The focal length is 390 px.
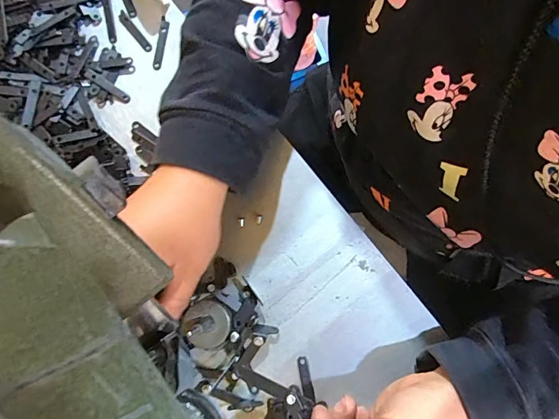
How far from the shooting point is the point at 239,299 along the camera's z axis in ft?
1.113

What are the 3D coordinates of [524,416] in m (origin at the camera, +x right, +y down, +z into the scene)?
(0.145, 0.122, 0.240)

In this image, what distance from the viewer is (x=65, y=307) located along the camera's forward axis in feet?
0.322

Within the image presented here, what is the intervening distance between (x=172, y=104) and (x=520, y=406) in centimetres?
29.6

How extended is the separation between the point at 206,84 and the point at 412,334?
0.258 metres

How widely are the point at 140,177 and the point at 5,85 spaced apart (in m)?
0.160

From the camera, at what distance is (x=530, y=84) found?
0.219m

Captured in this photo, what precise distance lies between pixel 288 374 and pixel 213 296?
90 millimetres

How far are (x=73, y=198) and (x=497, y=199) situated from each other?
277mm

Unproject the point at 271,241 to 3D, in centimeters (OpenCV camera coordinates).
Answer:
(-0.8, 2.8, 34.7)

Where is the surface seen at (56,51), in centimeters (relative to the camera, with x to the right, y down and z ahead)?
(-21.9, -15.5, 37.7)

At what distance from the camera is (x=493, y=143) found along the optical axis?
0.843ft

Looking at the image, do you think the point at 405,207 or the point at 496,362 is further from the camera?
the point at 405,207

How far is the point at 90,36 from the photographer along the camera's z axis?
386 millimetres

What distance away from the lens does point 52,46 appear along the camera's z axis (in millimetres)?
376

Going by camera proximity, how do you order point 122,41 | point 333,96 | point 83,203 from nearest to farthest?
point 83,203
point 122,41
point 333,96

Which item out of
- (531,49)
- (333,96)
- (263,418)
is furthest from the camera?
(333,96)

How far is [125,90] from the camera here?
1.234ft

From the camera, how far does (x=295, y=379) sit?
1.085 feet

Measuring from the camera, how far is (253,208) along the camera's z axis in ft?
1.154

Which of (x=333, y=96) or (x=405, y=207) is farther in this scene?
(x=333, y=96)

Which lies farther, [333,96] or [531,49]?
[333,96]

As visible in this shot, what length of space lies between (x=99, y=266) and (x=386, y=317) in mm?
246
